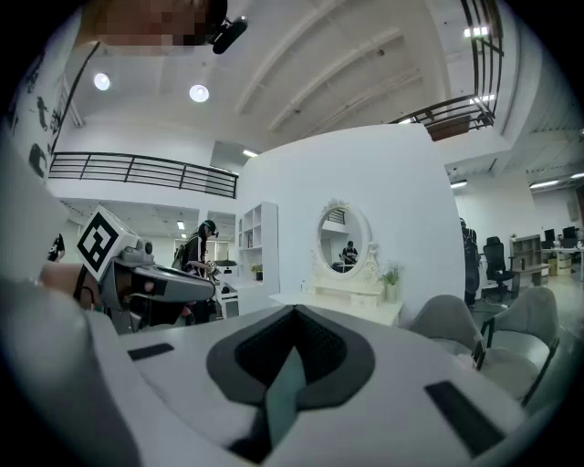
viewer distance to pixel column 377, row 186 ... 96 centimeters
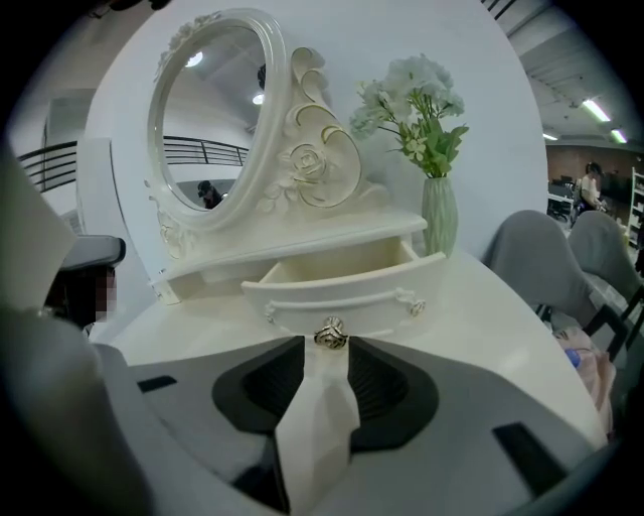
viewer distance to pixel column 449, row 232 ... 19 centimeters
